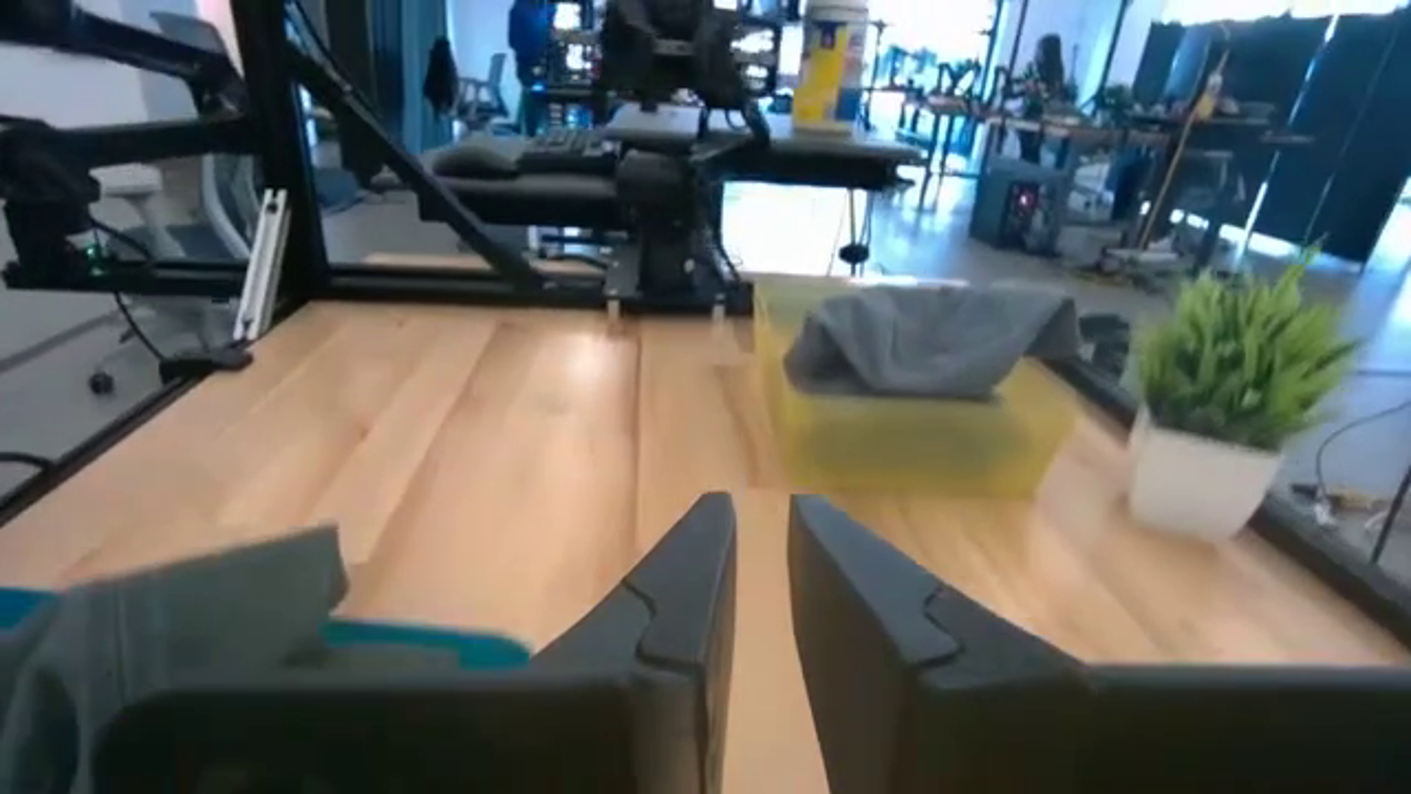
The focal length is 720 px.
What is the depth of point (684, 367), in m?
0.631
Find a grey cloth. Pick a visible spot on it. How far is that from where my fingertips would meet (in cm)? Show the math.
Where the fingertips would meet: at (770, 522), depth ~ 10.9 cm
Grey cloth: at (894, 340), depth ~ 46.9 cm
Ahead = object depth - fingertip depth = 46.9 - 10.9 = 36.0 cm
Right of the fingertips ~ 11.6 cm
Down from the fingertips ~ -5.8 cm
Distance = sqrt(ahead**2 + right**2 + down**2) = sqrt(36.0**2 + 11.6**2 + (-5.8)**2) = 38.3 cm
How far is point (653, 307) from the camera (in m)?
0.736
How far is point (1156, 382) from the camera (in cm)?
41.5
